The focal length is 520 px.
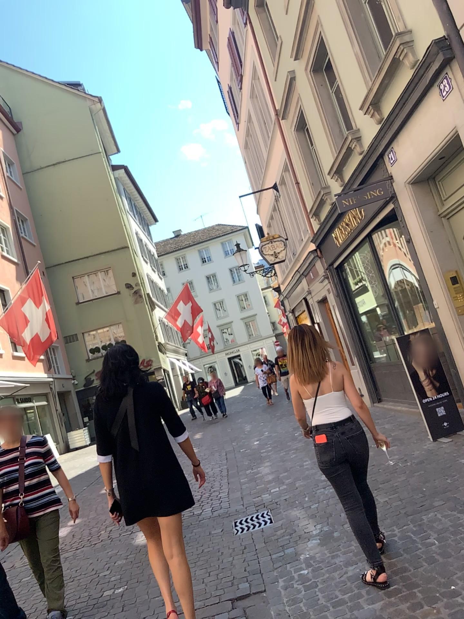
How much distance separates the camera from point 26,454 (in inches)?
147

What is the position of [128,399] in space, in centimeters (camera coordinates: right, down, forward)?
(-60, 52, 294)

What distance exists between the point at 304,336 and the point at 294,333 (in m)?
0.06

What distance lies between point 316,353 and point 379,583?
1.32 m

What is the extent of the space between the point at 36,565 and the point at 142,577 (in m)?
0.87

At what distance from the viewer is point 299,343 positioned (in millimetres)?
3219

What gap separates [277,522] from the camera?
4.47 metres

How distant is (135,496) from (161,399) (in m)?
0.56

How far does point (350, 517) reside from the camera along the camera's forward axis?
3.07 m

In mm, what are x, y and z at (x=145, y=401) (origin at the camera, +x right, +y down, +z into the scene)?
(-506, 539, 2984)

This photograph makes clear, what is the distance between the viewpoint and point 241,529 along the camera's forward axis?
4.52 metres

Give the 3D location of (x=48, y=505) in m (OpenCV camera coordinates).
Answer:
(-1.32, 1.41, 3.70)

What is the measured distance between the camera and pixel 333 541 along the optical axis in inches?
148

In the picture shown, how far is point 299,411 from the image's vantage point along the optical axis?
10.8ft

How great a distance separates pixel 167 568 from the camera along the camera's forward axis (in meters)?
3.01

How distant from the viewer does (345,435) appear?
10.1ft

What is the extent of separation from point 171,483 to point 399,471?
2.83m
